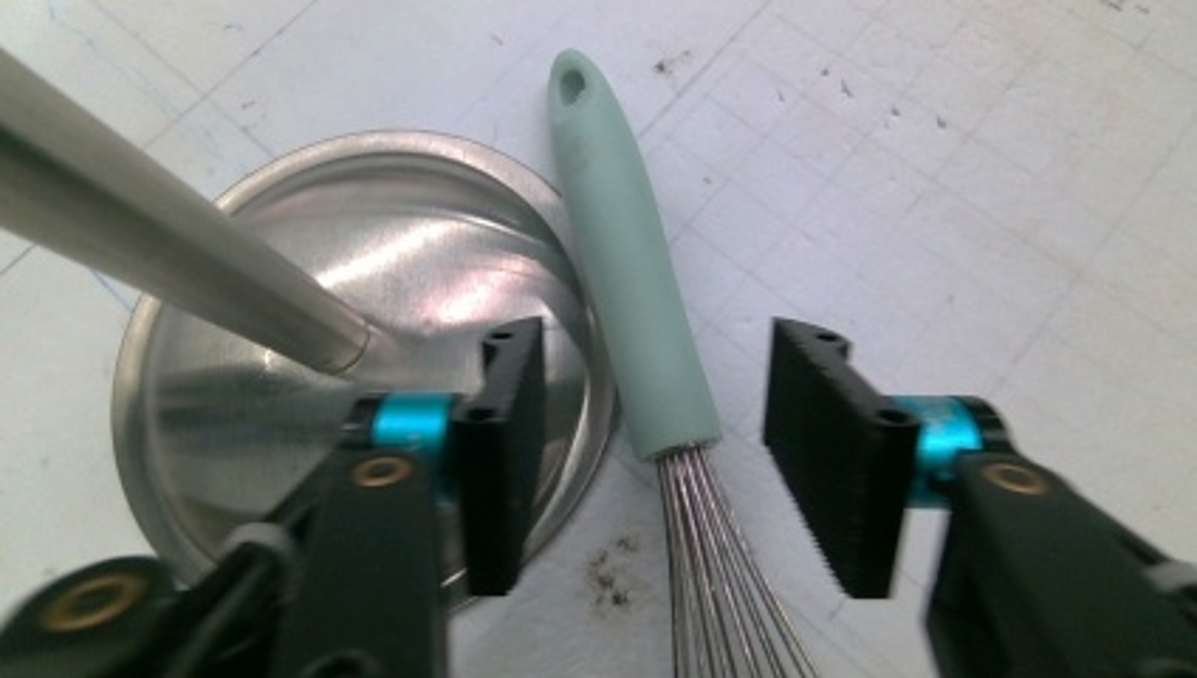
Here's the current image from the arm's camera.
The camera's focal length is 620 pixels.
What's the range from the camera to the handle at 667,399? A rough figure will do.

Around 15 centimeters.

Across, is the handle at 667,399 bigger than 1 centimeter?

yep

